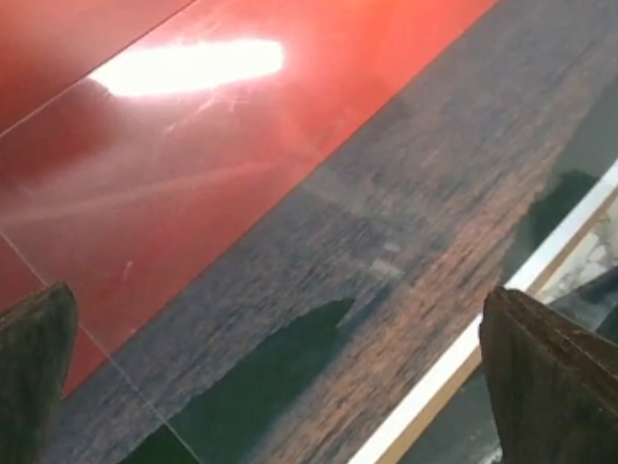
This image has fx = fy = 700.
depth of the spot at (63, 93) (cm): 16.8
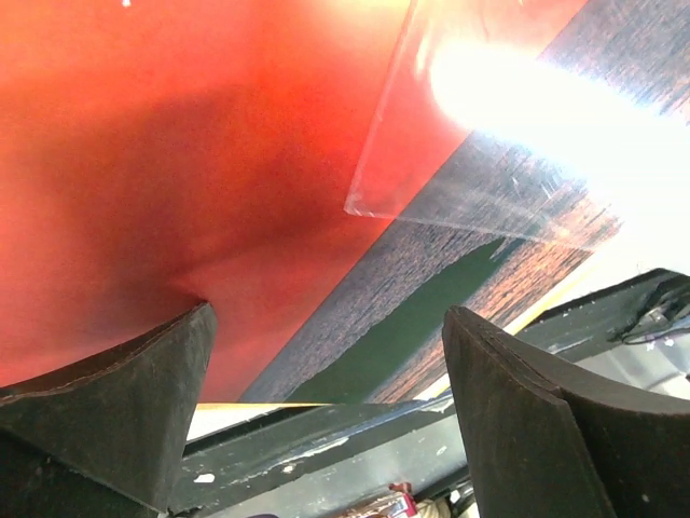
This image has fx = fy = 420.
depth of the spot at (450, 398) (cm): 33.9
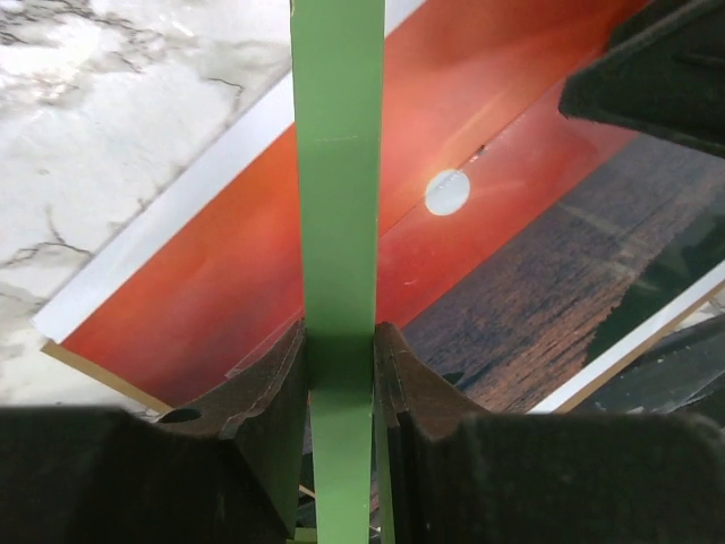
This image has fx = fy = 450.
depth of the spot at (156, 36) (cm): 18.0
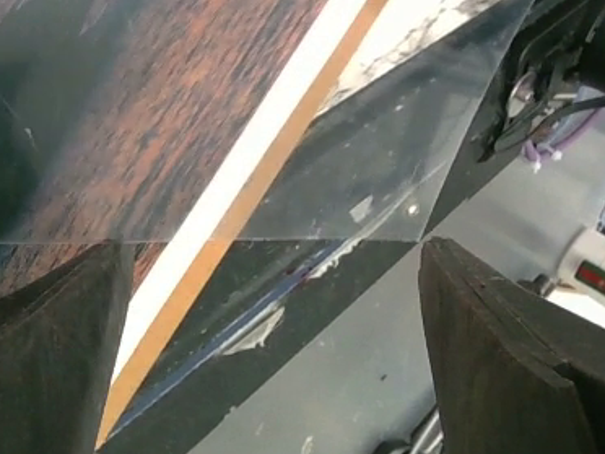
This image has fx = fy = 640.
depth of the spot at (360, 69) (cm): 23.8
